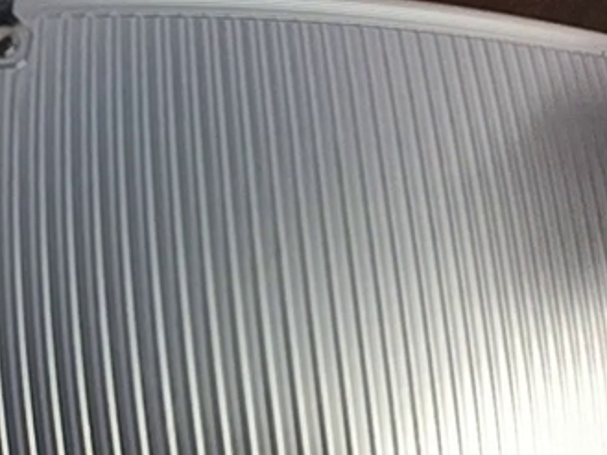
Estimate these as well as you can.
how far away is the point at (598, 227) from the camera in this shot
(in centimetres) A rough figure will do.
14 centimetres

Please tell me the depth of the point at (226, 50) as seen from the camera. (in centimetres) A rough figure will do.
12 centimetres

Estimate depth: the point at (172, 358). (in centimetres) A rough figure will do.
10 centimetres

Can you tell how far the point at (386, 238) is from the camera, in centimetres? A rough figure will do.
12 centimetres

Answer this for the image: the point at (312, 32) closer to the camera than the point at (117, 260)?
no

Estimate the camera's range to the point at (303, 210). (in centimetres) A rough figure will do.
12 centimetres

